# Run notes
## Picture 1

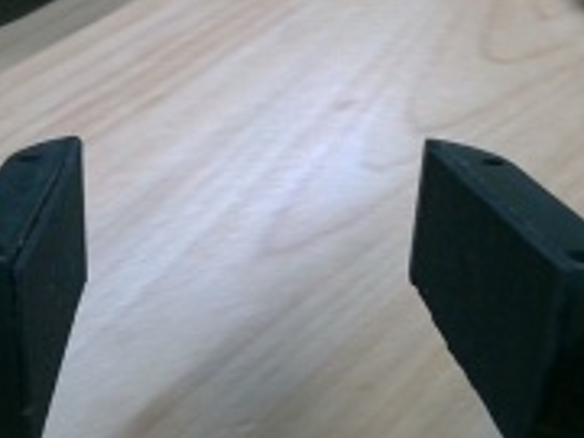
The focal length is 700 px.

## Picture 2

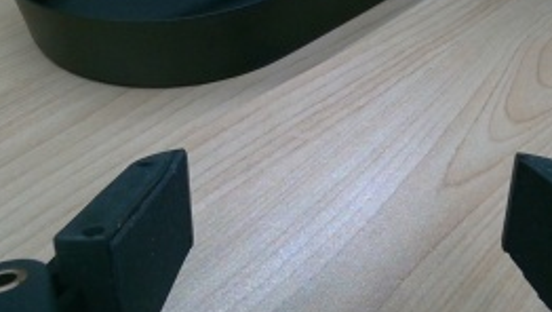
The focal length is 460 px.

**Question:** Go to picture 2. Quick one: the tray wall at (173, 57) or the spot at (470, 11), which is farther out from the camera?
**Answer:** The spot at (470, 11).

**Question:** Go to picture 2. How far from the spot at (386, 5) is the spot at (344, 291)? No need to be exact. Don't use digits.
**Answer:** Sixteen centimetres.

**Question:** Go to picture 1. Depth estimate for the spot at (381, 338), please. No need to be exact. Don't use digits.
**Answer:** Fourteen centimetres.

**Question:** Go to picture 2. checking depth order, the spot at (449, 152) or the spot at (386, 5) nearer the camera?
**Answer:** The spot at (449, 152).

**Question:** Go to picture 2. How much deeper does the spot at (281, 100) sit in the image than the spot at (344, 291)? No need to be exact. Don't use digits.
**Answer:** Six centimetres.

